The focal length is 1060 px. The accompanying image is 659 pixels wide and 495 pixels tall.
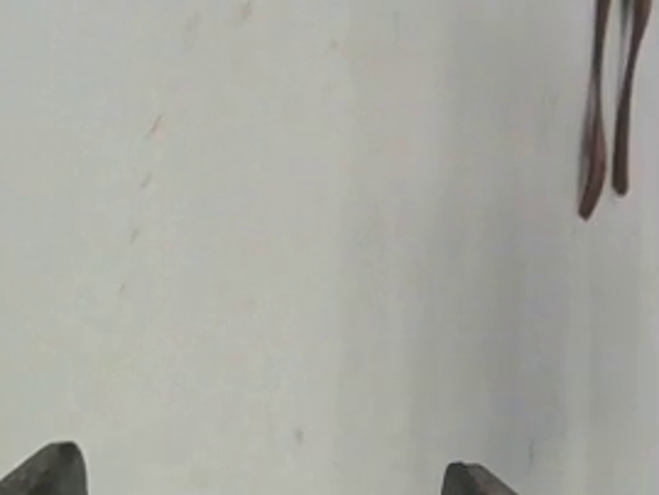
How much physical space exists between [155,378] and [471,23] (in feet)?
0.860

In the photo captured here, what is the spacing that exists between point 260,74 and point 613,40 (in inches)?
15.82

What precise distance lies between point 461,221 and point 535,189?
3.95 inches

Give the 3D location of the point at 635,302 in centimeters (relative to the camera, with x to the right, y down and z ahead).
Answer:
(21.1, 4.0, 74.1)

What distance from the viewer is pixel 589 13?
63.9 cm

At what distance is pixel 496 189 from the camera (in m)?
0.508

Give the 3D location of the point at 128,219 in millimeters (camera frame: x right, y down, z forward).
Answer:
(-53, -7, 275)

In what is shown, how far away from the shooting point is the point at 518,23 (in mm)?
534

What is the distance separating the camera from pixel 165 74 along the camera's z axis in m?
0.289

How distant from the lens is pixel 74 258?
10.09 inches

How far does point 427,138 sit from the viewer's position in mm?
438

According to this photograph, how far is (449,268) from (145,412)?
0.209m

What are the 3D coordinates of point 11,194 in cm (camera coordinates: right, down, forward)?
(-7.3, -1.2, 23.9)

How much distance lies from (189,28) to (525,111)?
0.275m

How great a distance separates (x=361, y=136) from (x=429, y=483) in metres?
0.152

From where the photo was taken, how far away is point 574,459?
616 millimetres

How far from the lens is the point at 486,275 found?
496 millimetres

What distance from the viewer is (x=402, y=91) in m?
0.420
